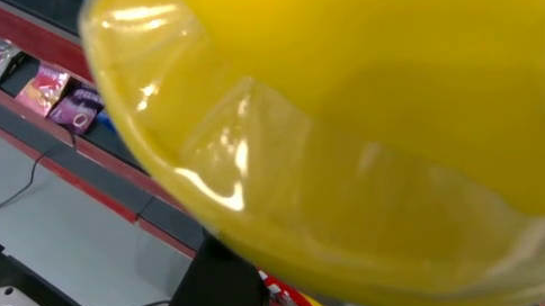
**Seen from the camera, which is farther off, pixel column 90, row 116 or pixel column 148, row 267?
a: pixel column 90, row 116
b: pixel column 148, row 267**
b

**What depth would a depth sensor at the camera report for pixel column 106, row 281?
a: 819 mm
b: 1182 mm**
b

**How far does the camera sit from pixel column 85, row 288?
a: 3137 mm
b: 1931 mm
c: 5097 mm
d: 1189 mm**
d

